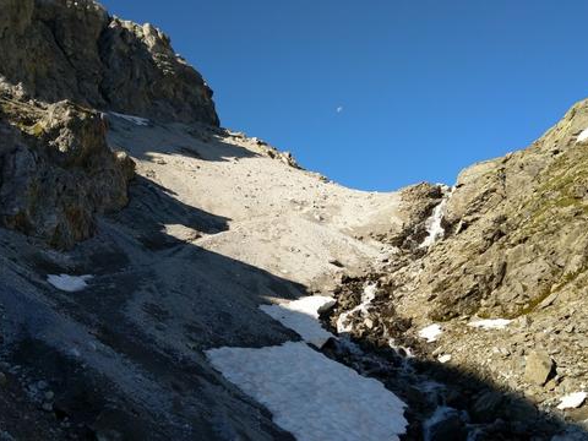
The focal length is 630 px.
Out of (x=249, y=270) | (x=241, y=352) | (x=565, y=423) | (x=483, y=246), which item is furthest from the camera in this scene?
(x=249, y=270)

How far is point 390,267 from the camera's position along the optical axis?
5923cm

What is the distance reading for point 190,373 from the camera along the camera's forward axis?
1076 inches

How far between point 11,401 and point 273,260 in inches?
1583

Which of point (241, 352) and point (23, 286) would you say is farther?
point (241, 352)

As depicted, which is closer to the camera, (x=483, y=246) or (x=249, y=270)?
(x=483, y=246)

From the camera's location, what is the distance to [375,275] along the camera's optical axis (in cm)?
5708

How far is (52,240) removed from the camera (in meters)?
41.8

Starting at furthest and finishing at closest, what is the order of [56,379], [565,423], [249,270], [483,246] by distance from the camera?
[249,270], [483,246], [565,423], [56,379]

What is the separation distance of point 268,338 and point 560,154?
28268mm

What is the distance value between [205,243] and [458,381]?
29986 millimetres

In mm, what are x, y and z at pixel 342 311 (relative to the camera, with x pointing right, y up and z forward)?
(3728, -7022, 48703)

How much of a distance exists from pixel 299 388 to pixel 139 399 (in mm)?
11385

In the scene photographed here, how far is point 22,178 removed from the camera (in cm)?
4130

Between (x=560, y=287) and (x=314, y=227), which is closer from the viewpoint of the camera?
(x=560, y=287)

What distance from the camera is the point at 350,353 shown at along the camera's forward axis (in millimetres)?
40546

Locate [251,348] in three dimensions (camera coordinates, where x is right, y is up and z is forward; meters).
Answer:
(-2.37, -7.20, 35.73)

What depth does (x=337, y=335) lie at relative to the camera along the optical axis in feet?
143

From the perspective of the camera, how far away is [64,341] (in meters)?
22.4

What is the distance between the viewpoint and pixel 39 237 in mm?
40859

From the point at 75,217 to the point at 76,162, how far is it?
11.4 meters

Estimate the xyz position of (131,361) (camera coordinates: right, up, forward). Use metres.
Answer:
(-6.39, -5.57, 25.14)

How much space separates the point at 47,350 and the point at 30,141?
31930 millimetres
